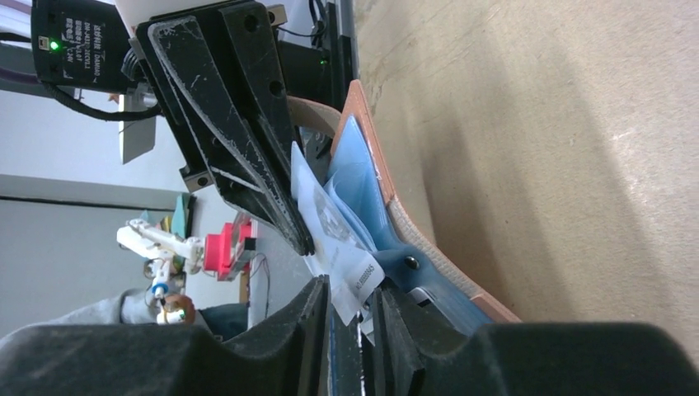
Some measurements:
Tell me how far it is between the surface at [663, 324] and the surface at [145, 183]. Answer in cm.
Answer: 295.7 centimeters
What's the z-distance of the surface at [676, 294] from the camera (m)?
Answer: 0.113 meters
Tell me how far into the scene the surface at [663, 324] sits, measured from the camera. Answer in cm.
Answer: 11.5 centimeters
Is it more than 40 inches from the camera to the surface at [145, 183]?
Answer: yes
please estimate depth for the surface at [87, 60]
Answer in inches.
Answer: 8.5 inches
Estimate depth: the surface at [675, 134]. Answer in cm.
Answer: 11.7 centimeters
